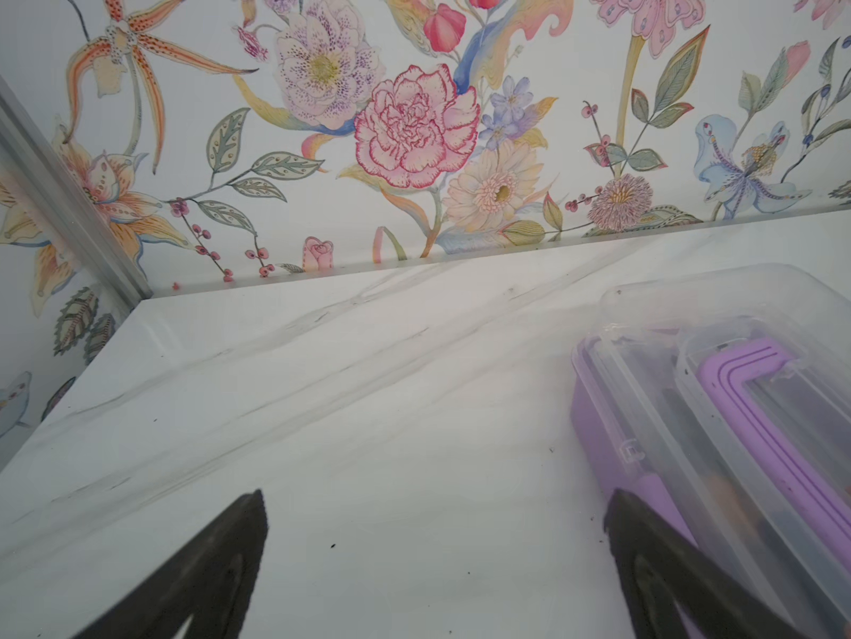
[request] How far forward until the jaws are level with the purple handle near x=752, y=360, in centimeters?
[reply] 10 cm
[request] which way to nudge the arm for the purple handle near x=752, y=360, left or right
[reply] right
